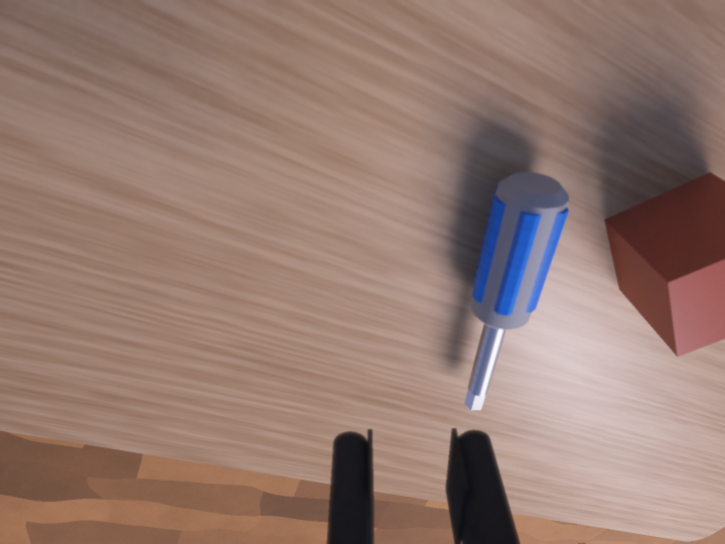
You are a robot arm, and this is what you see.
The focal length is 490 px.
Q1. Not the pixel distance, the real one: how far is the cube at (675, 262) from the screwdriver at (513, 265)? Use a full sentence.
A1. The distance of the cube at (675, 262) from the screwdriver at (513, 265) is about 1.9 in.

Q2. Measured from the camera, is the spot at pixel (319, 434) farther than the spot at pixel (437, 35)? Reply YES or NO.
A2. YES

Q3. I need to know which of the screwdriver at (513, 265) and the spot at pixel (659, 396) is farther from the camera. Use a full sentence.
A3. When the screwdriver at (513, 265) and the spot at pixel (659, 396) are compared by camera distance, the farther is the spot at pixel (659, 396).

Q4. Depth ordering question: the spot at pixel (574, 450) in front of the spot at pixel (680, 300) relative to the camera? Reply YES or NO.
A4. NO

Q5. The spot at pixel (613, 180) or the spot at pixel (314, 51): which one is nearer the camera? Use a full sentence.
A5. In the depth comparison of the spot at pixel (613, 180) and the spot at pixel (314, 51), the closer one is the spot at pixel (314, 51).

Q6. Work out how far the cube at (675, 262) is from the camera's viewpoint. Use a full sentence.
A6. The range from the camera to the cube at (675, 262) is 5.9 in.

